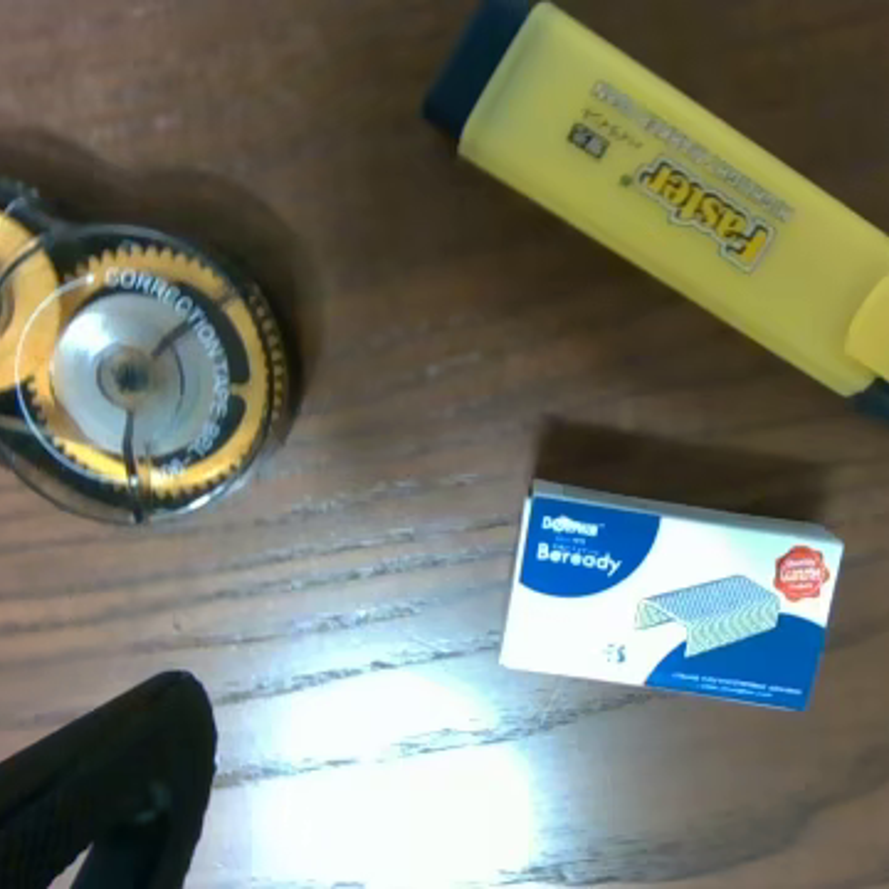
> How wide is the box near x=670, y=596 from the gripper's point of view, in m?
0.031
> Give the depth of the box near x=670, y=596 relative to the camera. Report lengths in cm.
12.9
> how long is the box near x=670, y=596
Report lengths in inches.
2.0
